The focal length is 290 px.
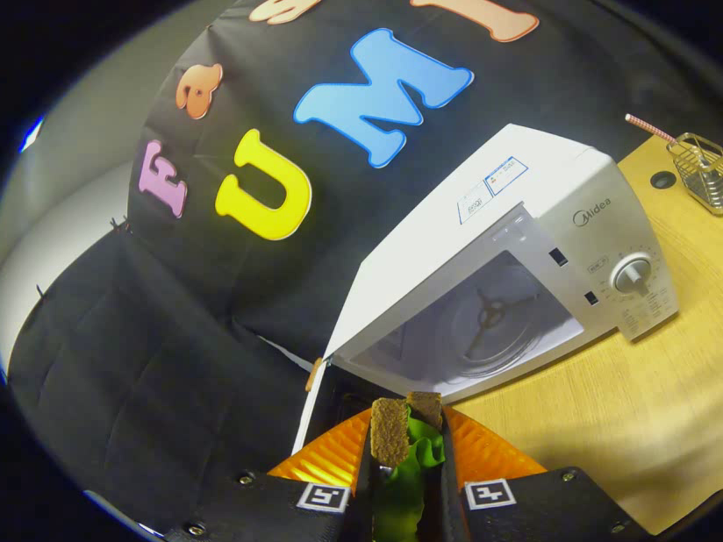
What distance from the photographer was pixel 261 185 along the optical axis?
30.06 inches

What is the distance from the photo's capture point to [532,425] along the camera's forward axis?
0.268m

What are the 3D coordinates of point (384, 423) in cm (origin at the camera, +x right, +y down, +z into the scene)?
(0.7, 7.2, 10.3)

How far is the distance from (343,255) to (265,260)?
0.917 ft

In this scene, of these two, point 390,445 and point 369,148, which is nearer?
point 390,445

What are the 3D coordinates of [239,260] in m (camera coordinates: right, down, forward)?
(-0.425, -0.048, 0.942)

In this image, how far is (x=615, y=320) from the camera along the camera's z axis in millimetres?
202

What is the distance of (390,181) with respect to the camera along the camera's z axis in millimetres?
651

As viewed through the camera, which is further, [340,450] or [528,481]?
[340,450]

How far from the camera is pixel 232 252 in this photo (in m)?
0.932

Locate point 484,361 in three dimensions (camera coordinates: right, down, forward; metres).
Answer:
(0.176, 0.150, 0.370)

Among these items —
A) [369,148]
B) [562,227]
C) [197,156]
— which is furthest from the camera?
[197,156]

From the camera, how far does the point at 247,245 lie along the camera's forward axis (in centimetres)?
89.6

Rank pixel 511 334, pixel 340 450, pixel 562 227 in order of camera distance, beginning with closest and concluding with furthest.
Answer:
pixel 340 450, pixel 562 227, pixel 511 334

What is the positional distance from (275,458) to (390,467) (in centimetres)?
99.6

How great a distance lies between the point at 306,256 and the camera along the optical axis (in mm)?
852

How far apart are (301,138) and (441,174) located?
0.362 meters

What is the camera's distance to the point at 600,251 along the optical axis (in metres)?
0.167

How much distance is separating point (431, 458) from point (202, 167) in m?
1.022

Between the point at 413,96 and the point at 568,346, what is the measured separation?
0.612 m

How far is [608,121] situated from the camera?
14.39 inches

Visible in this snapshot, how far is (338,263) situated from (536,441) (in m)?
0.701

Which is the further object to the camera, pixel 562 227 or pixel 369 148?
pixel 369 148
